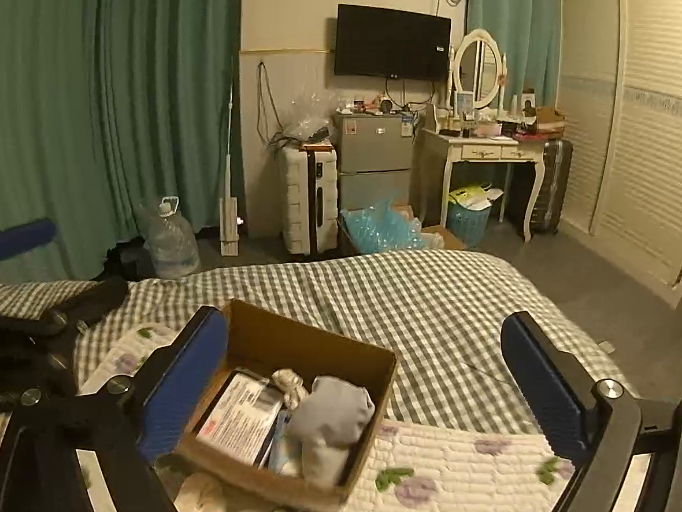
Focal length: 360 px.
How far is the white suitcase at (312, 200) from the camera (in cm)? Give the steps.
Physical size ≈ 26.9 cm
Edge pixels: (285, 201), (337, 200)
Apparent size = √((337 − 285)² + (201 − 200)²) = 52 px
Distance = focal length × physical size ÷ apparent size = 360 × 26.9 ÷ 52 = 186.2 cm
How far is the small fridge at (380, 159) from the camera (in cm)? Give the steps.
Physical size ≈ 40.2 cm
Edge pixels: (338, 161), (411, 159)
Apparent size = √((411 − 338)² + (161 − 159)²) = 73 px
Distance = focal length × physical size ÷ apparent size = 360 × 40.2 ÷ 73 = 198.2 cm
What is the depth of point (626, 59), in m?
1.652
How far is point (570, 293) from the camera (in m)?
1.669
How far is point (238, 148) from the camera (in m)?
2.013
